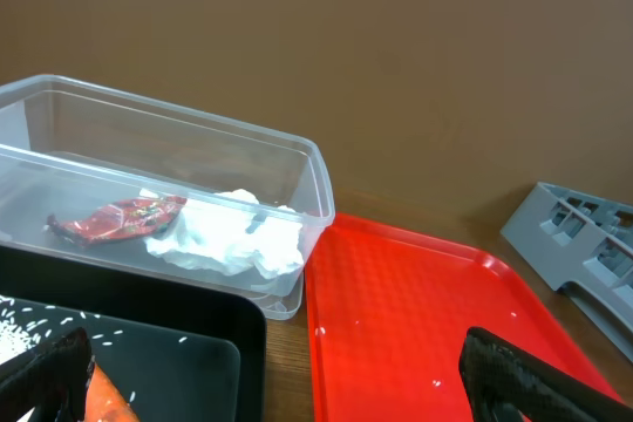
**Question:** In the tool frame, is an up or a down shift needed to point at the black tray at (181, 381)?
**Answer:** down

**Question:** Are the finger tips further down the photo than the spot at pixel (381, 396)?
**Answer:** no

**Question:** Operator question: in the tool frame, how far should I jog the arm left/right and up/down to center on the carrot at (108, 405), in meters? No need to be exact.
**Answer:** left by 0.10 meters and down by 0.12 meters

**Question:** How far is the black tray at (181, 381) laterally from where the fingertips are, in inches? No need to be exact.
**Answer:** left by 3 inches

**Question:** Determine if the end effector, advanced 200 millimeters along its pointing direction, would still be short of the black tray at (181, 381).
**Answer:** no

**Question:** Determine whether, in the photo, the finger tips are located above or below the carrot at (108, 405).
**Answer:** above

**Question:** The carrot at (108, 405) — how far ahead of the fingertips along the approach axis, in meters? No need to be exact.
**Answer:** around 0.07 meters

